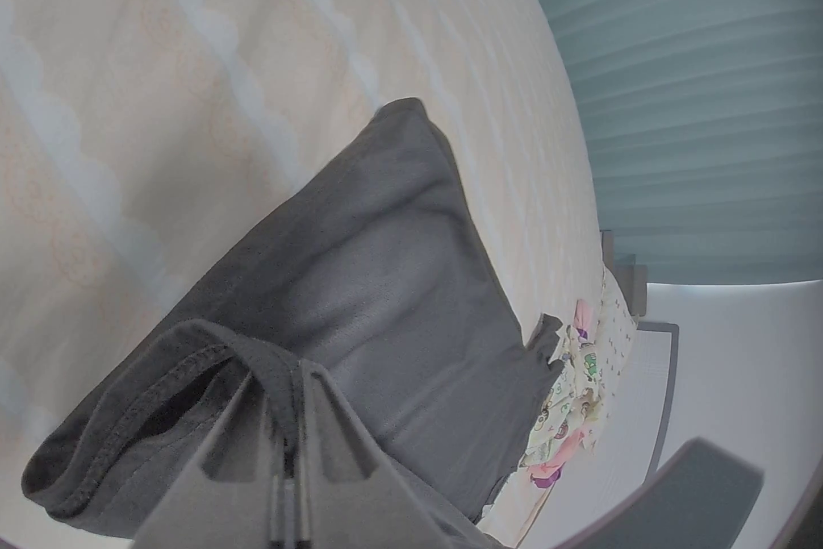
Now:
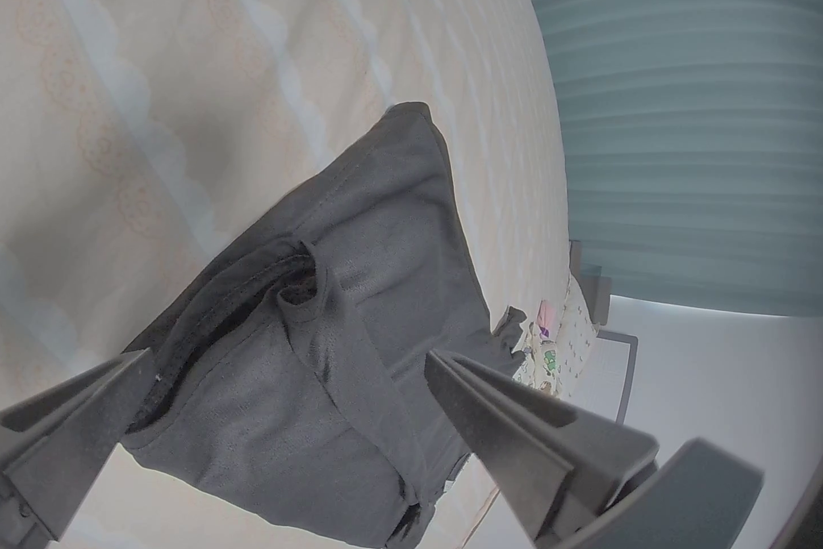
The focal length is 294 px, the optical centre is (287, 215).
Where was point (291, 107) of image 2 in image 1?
[250, 121]
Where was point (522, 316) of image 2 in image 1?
[557, 323]
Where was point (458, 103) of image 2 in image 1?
[462, 97]
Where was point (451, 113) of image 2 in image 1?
[456, 109]
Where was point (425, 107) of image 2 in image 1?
[418, 103]
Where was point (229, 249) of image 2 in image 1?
[185, 293]
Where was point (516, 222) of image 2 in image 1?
[542, 220]
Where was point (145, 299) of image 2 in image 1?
[92, 354]
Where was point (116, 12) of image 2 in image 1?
[42, 44]
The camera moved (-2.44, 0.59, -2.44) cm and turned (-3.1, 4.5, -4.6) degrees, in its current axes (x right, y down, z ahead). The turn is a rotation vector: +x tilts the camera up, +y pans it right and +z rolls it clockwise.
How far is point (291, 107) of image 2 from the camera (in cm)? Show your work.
Match in image 1: (250, 121)
Lens distortion: small
Without the rotation = (250, 121) rotated by (3.1, -4.5, 4.6) degrees = (234, 98)
Shift in x = 234 − 291 = -57 px
Pixels from centre = 234 − 287 = -53 px
Depth = (focal length × move right − pixels from centre × move ahead) ÷ shift = (294 × (-2.44) − (-53) × (-2.44)) ÷ (-57) = (-717.36 − 129.32) ÷ (-57) = -846.68 ÷ (-57) = 14.9 cm
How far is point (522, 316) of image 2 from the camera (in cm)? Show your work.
Match in image 1: (557, 323)
Lens distortion: too large to triangulate
Depth by eye ≈ 38.3 cm
